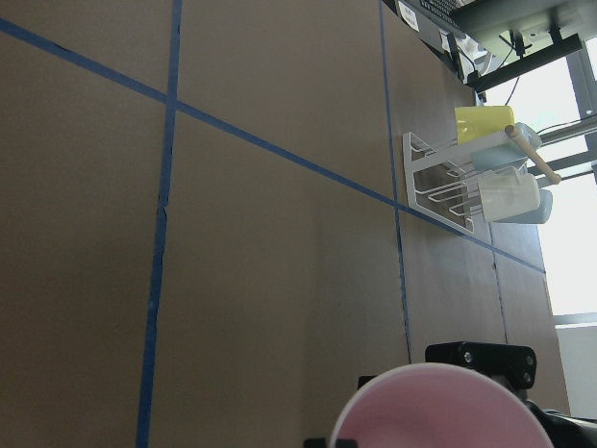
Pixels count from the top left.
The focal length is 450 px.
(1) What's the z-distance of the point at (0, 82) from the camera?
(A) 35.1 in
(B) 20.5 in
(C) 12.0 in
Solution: C
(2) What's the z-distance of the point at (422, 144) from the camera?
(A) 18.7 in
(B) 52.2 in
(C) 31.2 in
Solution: C
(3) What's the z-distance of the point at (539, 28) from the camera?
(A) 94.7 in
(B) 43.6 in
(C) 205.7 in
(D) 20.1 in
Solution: B
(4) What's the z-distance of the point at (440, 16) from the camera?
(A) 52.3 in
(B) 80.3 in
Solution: A
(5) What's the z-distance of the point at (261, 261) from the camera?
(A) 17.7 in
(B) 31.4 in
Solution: A
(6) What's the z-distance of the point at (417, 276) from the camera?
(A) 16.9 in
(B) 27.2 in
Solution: B
